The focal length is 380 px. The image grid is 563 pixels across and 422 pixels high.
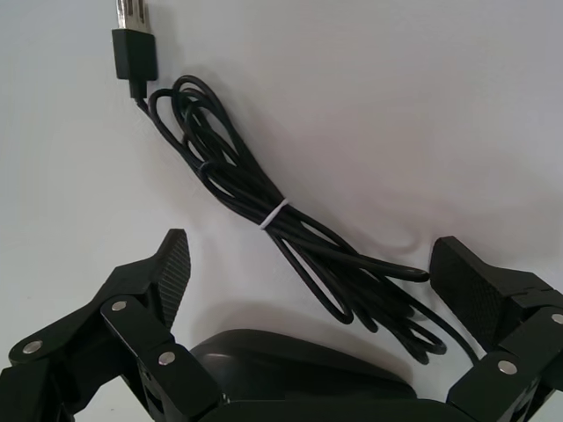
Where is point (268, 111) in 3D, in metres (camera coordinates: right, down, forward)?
(-0.005, -0.039, 0.149)

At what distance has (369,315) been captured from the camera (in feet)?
0.52

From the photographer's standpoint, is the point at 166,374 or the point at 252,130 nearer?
the point at 166,374

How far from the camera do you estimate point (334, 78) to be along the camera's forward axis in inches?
5.41

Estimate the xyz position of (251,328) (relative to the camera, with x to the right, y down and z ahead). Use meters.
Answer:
(-0.015, 0.058, 0.188)

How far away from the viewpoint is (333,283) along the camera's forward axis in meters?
0.15

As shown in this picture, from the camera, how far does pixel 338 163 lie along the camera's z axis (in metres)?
0.15

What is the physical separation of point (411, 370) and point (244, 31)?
157 millimetres

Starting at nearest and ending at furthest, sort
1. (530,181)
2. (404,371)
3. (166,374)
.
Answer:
(166,374) < (530,181) < (404,371)

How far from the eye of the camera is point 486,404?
7.1 cm

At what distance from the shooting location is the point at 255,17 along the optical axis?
0.14m

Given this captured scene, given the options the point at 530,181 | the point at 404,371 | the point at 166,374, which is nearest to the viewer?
the point at 166,374

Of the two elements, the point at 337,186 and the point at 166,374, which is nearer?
the point at 166,374

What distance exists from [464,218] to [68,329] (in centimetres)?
13.2

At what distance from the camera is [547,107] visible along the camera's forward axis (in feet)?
0.39

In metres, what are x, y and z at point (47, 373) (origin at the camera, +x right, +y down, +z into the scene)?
(-0.052, 0.036, 0.084)

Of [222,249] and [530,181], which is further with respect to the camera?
[222,249]

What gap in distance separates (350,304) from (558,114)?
9.8 cm

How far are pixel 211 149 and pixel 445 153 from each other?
89 mm

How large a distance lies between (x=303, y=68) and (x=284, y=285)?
92 millimetres

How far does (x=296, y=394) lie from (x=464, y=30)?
0.16m

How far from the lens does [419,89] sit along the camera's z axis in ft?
0.43

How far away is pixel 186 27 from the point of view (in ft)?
0.49
